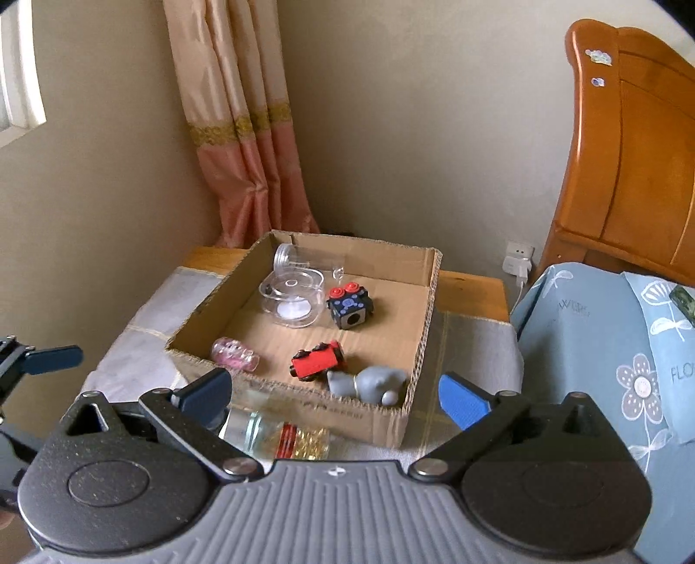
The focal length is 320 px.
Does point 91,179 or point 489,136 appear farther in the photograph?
point 489,136

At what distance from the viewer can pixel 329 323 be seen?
40.6 cm

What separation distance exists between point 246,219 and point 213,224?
152mm

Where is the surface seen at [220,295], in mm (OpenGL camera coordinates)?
(-152, 2, -384)

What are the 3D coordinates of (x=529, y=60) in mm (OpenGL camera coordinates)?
(468, 590, -540)

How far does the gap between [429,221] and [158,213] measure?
0.774m

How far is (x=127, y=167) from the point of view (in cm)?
54.2

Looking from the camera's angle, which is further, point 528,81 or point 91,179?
point 528,81

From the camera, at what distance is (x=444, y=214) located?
933 mm

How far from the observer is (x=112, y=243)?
1.841 feet

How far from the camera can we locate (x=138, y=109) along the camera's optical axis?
50.9 centimetres

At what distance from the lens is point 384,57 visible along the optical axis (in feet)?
2.234

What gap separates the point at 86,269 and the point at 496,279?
77.4 cm

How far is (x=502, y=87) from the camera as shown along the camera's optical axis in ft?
2.042

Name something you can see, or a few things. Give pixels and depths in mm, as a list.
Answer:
- small bottle [234, 354]: 346 mm
- curtain [243, 143]: 640 mm
- toy train [316, 367]: 312 mm
- bed [608, 330]: 487 mm
- worktop [474, 347]: 383 mm
- cube toy [350, 306]: 390 mm

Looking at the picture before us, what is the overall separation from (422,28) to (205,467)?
3.040 feet

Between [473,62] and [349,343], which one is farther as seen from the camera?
[473,62]

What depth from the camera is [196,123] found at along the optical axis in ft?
1.994
